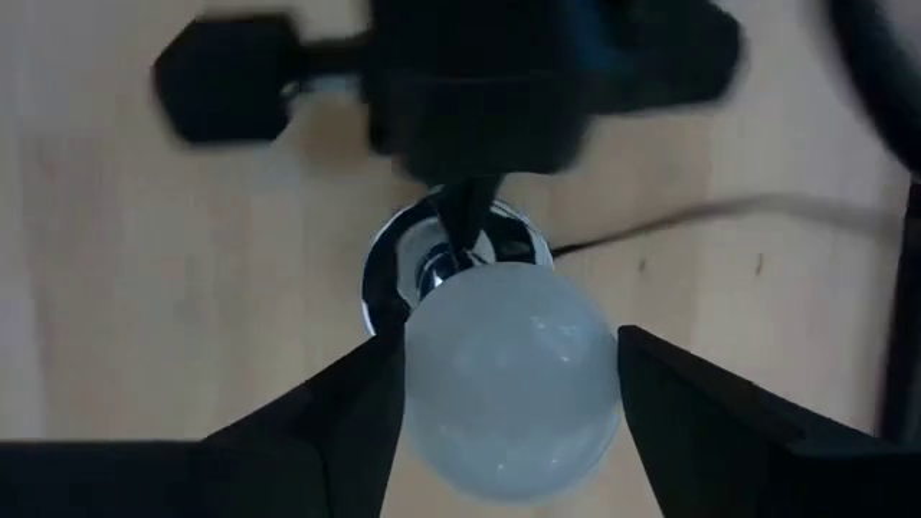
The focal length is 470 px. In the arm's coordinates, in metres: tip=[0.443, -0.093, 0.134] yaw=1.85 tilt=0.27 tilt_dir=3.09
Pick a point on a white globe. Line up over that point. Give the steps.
White globe: at (514, 377)
Where the gripper would land: (508, 340)
Gap right in the picture ≈ -0.001 m
Gap up in the picture ≈ -0.006 m
Picture right, in the arm's axes = (cos(yaw), sin(yaw)) = (cos(1.85), sin(1.85)) = (-0.276, 0.961)
Picture up, in the arm's axes = (-sin(yaw), cos(yaw)) = (-0.961, -0.276)
Move = gap right · picture right + gap up · picture up = -0.001 · (-0.276, 0.961) + (-0.006) · (-0.961, -0.276) = (0.006, 0.001) m
Goal = tip + move = (0.443, -0.093) + (0.006, 0.001) = (0.449, -0.092) m
Length of the move = √(0.006² + 0.001²) = 0.006 m
Lined up before moving (within 0.02 m)? 0.006 < 0.02, so yes
